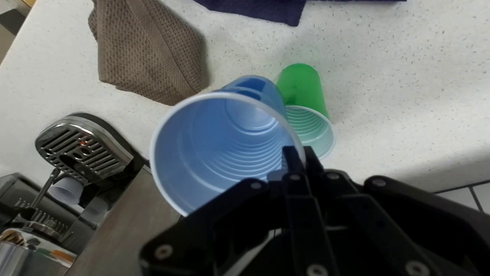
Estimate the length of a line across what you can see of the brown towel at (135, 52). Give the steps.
True size ≈ 13.2 cm
Endpoints: (98, 52), (203, 52)
Apparent size = 203 - 98 = 105 px
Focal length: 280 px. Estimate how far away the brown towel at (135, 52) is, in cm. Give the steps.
Depth = focal length · true size / apparent size = 280 · 13.2 / 105 = 35.2 cm
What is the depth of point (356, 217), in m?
0.094
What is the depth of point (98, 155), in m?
0.540
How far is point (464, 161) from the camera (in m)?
0.446
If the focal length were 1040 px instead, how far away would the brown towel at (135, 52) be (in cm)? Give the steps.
Depth = focal length · true size / apparent size = 1040 · 13.2 / 105 = 130.7 cm
